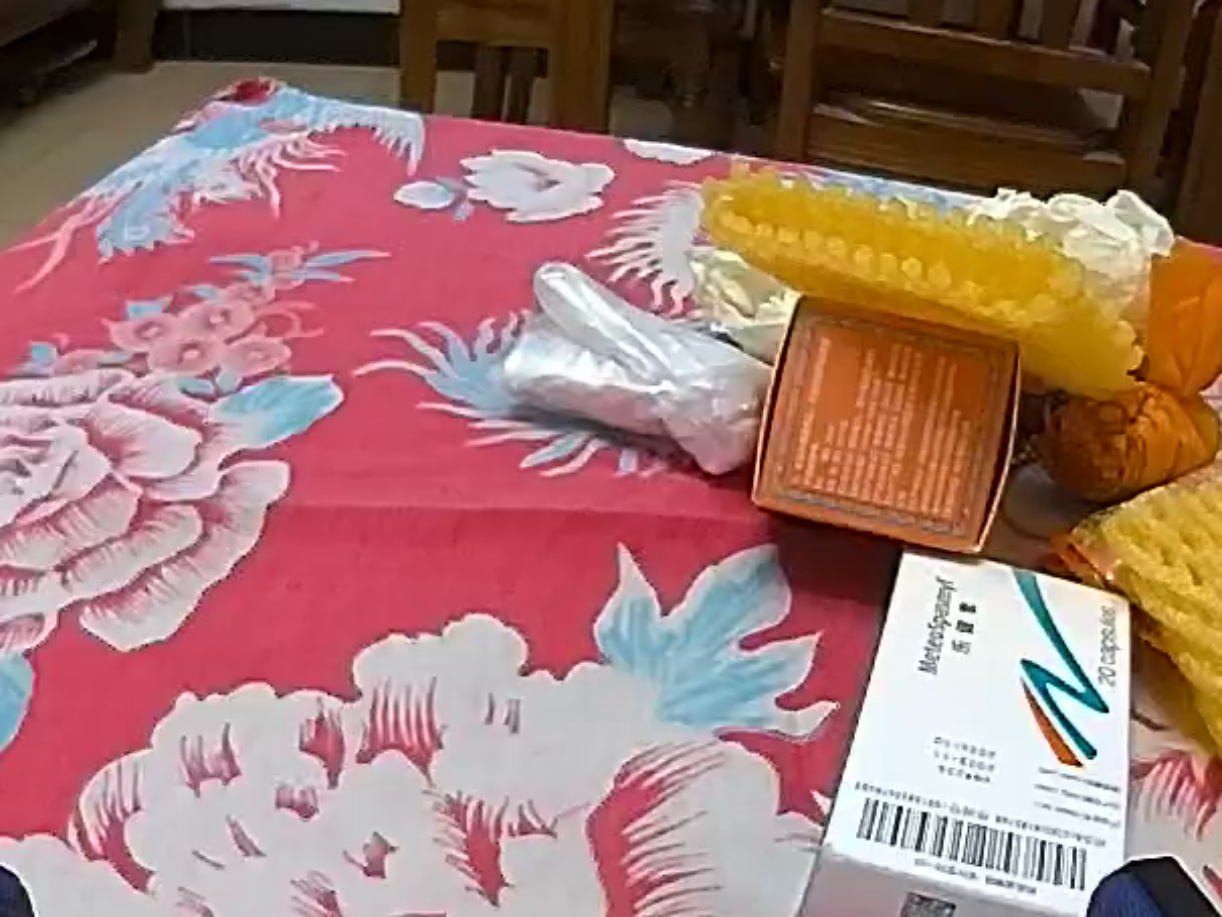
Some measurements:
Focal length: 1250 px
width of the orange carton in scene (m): 0.050
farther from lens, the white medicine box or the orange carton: orange carton
